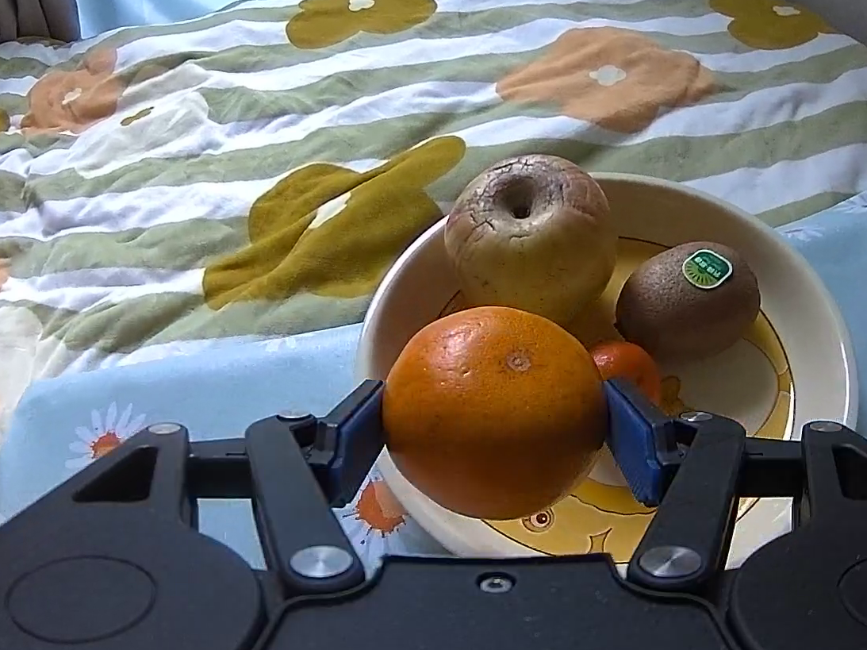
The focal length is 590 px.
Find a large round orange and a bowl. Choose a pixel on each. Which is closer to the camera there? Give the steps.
Large round orange: at (494, 407), depth: about 12.2 cm
Bowl: at (789, 375), depth: about 23.0 cm
Compare the depths: 12.2 < 23.0
Closer to the camera: large round orange
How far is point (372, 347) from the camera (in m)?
0.23
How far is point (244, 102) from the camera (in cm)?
78.1
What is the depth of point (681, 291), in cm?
22.7
